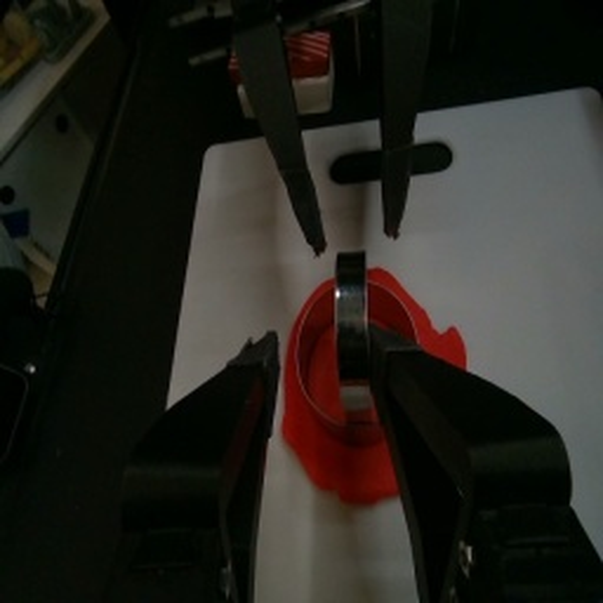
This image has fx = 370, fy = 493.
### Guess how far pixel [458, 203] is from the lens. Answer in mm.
The camera is 239 millimetres from pixel [458, 203].

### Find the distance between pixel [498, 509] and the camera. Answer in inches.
About 2.8 inches.

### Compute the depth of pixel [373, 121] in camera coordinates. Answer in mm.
The camera is 280 millimetres from pixel [373, 121].

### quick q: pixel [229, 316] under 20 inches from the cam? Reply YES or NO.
YES

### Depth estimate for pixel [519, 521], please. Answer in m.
The camera is 0.069 metres from pixel [519, 521].

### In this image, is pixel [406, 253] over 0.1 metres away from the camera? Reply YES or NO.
YES

